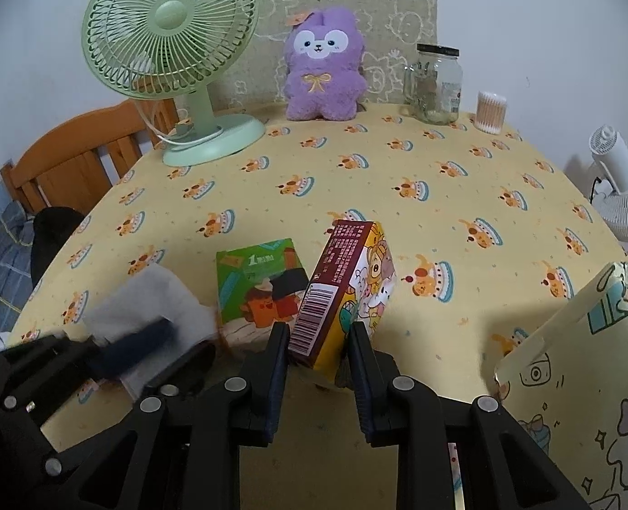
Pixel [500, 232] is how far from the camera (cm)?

20.7 centimetres

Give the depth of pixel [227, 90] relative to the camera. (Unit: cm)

49.4 centimetres

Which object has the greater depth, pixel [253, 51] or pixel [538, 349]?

Pixel [253, 51]

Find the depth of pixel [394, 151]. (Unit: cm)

32.3 centimetres

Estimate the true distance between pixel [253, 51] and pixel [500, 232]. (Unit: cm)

52.3 centimetres

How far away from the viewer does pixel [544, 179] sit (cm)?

27.5 centimetres

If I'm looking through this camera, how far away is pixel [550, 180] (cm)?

27.3 centimetres

